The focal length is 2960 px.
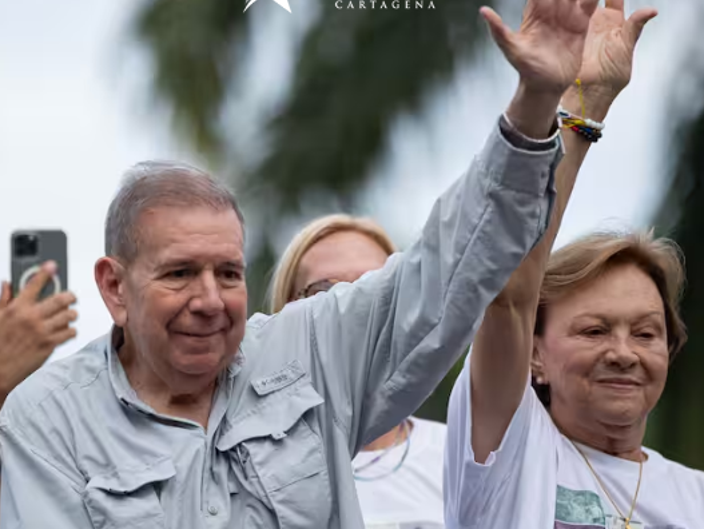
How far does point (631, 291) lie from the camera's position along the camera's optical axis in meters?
6.13

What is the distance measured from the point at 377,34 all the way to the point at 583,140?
313 inches

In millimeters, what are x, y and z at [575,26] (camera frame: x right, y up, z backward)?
(337, 361, -4471)

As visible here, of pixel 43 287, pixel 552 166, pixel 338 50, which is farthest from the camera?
pixel 338 50

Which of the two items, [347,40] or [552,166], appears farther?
[347,40]

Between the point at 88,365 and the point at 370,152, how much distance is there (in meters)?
7.56

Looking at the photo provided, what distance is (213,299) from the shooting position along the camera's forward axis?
15.6 ft

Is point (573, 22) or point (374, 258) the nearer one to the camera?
point (573, 22)

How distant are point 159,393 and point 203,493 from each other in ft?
1.05

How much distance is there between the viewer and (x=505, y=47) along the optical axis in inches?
172

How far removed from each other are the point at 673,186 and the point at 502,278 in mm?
7502

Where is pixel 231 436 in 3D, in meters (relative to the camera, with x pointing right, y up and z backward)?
(-0.19, -0.28, -4.79)

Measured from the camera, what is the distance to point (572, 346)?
6015 millimetres

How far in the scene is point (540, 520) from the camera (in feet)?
18.1

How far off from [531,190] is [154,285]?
0.77 metres

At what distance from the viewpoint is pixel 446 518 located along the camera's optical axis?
19.1 ft

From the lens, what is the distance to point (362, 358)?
490 centimetres

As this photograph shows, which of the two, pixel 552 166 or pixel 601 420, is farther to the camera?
pixel 601 420

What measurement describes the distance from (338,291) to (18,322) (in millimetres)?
1768

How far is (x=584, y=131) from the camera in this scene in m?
5.10

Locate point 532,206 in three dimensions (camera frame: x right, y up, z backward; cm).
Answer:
(27, 9, -437)

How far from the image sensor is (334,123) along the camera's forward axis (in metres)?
12.6

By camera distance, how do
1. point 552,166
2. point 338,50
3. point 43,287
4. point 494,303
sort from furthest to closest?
point 338,50
point 43,287
point 494,303
point 552,166
